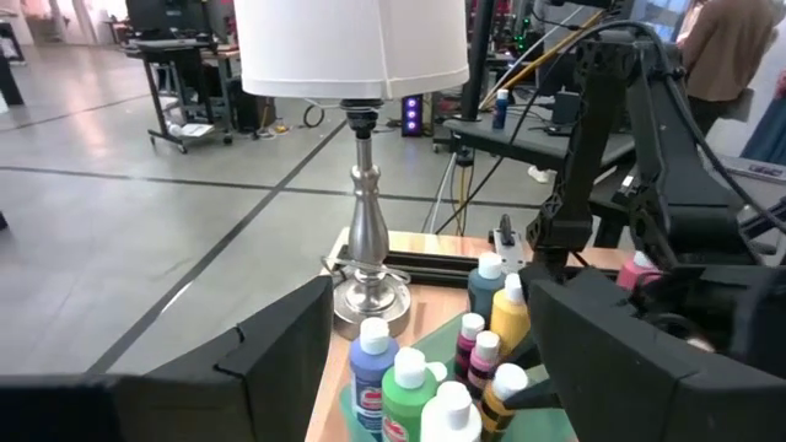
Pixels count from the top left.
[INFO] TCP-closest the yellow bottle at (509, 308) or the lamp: the lamp
